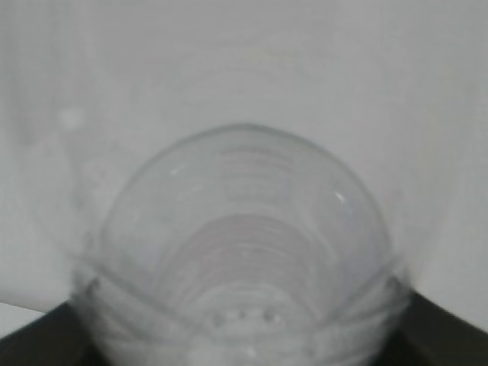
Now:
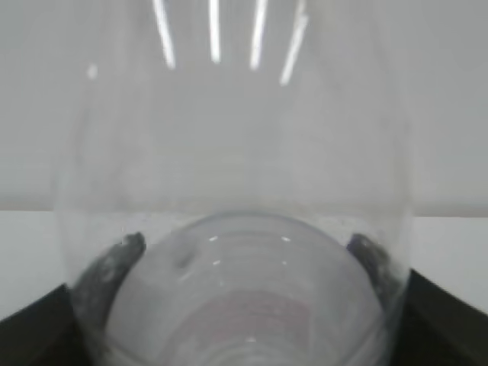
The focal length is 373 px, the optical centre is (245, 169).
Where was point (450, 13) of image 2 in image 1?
out of view
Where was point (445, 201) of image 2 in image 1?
out of view
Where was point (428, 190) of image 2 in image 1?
out of view
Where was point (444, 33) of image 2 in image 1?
out of view
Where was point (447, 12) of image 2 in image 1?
out of view
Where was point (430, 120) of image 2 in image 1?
out of view
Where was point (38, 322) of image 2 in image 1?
on the gripper
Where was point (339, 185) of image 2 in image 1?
out of view
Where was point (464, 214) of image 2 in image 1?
out of view
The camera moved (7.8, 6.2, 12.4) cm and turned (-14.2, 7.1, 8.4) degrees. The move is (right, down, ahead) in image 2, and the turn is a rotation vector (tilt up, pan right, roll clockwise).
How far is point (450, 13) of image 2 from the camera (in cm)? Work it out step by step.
Same point in image 1: out of view, so can't triangulate
Depth by eye ≈ 23.3 cm
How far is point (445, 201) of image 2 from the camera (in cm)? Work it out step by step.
Same point in image 1: out of view, so can't triangulate
Depth by eye ≈ 30.9 cm
